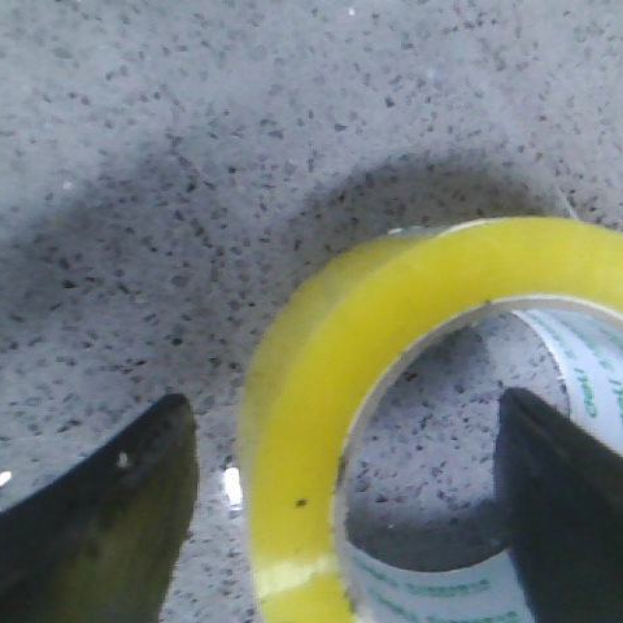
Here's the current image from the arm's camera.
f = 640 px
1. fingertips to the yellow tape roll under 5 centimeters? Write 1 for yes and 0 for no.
1
